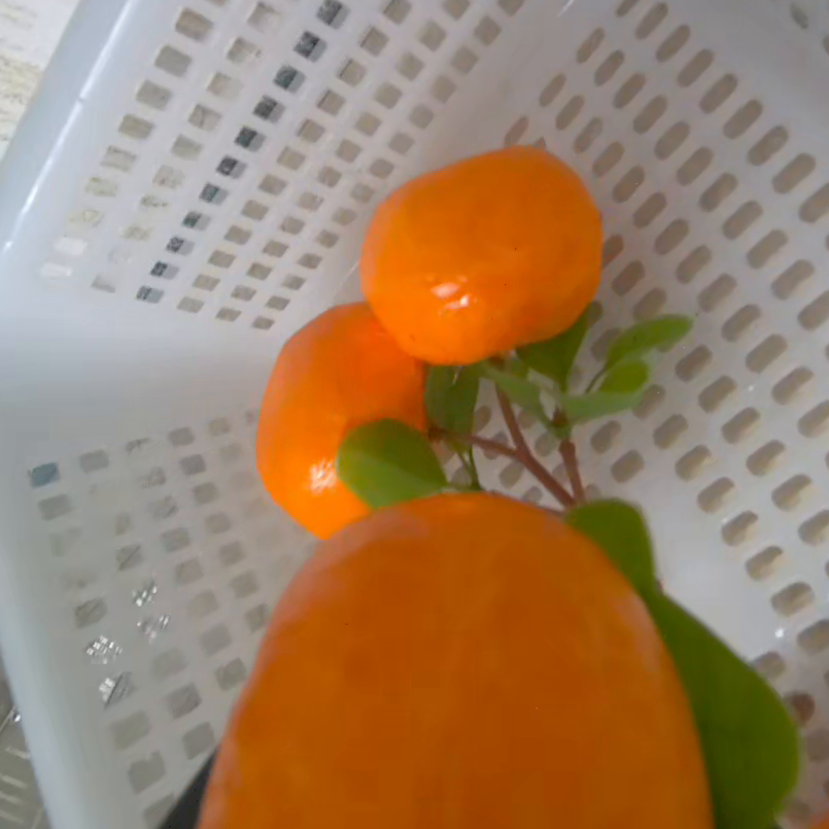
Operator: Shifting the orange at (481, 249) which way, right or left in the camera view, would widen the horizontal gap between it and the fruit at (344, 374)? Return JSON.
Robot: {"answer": "right"}
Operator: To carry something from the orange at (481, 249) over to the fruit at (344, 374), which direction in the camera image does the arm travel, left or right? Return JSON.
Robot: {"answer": "left"}
